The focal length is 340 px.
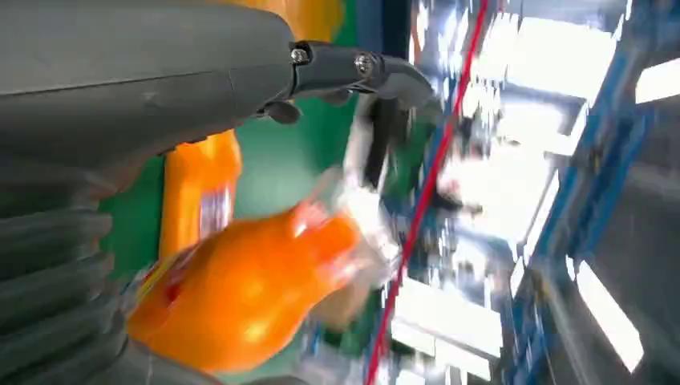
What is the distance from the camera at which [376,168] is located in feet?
2.911

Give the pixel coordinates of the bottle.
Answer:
(248, 293)
